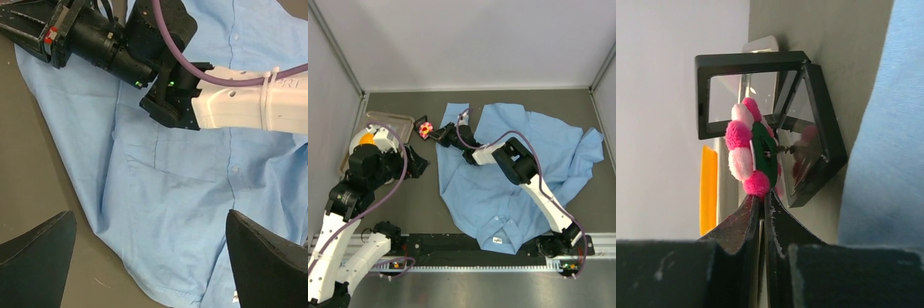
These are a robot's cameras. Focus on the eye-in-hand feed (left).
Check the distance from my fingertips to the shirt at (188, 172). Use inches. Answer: 12.9
